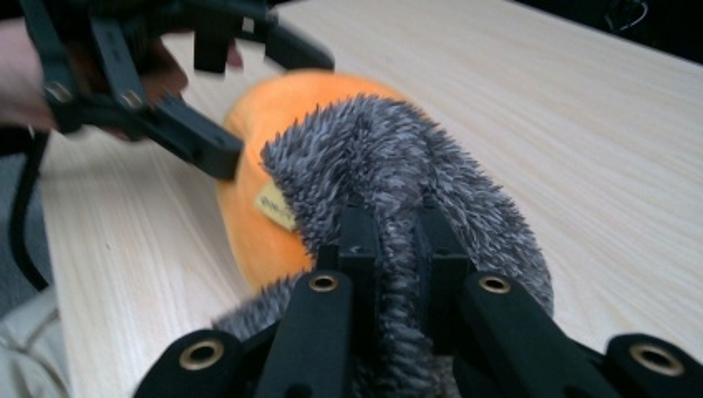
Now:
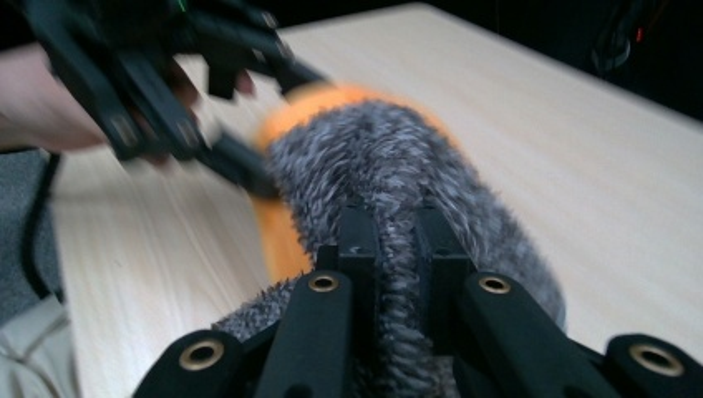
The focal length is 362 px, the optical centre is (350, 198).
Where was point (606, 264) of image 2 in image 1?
[630, 224]
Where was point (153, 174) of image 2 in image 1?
[143, 155]
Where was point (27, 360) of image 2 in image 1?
[29, 350]
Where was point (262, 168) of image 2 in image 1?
moved
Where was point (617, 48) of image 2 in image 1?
[633, 10]
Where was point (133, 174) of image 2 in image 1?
[119, 154]
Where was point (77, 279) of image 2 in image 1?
[65, 263]
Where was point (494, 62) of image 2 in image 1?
[501, 22]
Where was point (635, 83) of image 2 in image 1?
[653, 46]
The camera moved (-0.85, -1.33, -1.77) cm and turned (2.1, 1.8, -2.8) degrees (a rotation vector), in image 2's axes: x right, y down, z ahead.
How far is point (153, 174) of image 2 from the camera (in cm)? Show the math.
In image 1: (143, 155)
Lens distortion: small
With the camera's turn undone = (143, 155) rotated by (-2.1, -1.8, 2.8) degrees = (131, 157)
Shift in x = 131 - 153 = -22 px
Pixels from centre = 131 - 350 = -219 px
Depth = (focal length * move right - pixels from centre * move ahead) / shift = (362 * (-0.85) - (-219) * (-1.77)) / (-22) = (-307.7 - 387.63) / (-22) = -695.33 / (-22) = 31.6 cm
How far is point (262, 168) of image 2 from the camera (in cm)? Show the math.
In image 1: it moved, so can't triangulate
Estimated depth: about 14.5 cm
